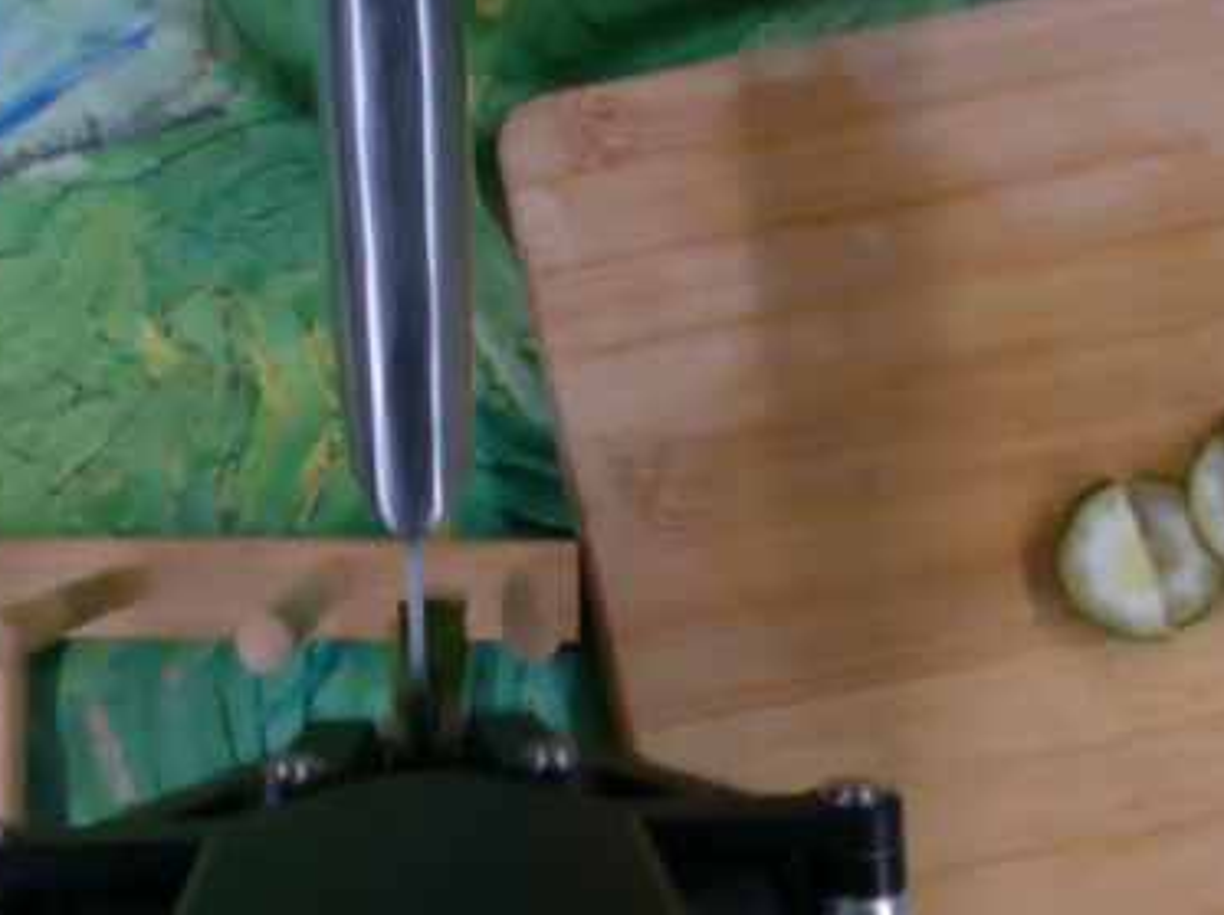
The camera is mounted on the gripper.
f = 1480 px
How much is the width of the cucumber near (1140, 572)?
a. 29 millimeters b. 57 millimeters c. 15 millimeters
a
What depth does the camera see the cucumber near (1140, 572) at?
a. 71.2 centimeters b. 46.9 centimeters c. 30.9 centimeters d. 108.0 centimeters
c
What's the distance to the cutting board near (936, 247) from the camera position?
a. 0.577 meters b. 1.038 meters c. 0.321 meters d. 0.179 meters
c
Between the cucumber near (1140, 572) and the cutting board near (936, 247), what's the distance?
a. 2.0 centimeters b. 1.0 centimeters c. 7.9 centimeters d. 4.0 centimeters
c
